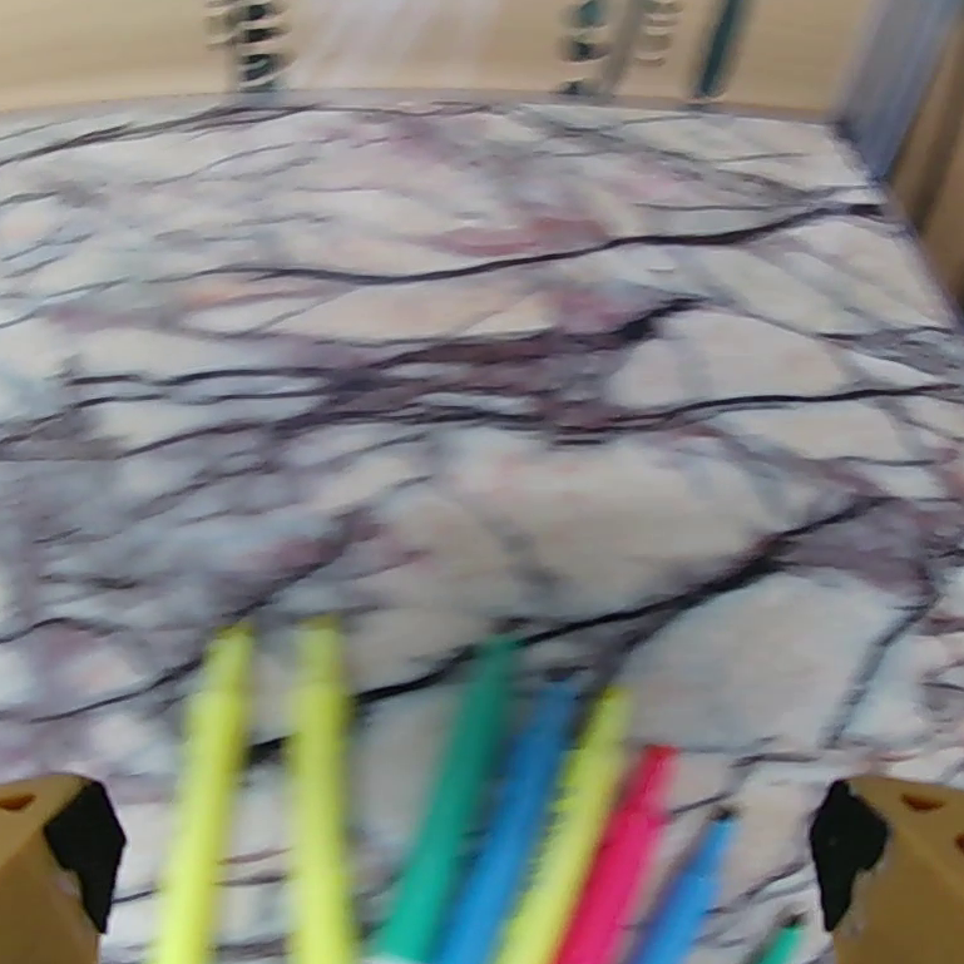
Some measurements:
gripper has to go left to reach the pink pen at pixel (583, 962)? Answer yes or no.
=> no
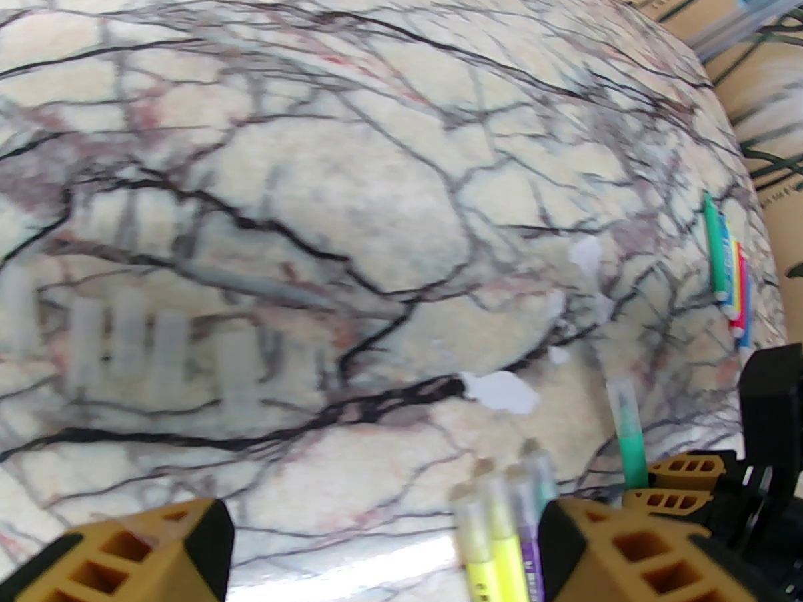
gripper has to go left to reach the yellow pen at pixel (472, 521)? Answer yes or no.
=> no
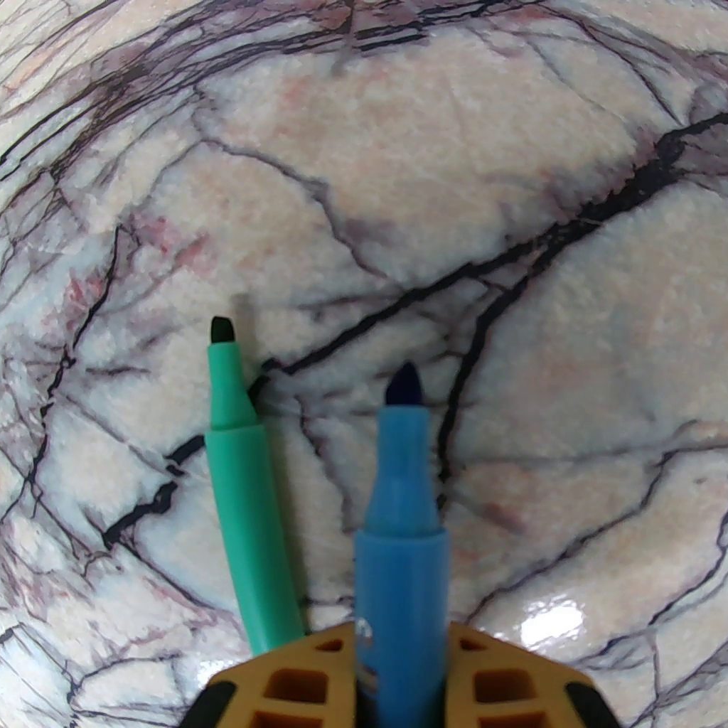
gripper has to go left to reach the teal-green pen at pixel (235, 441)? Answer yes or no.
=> yes
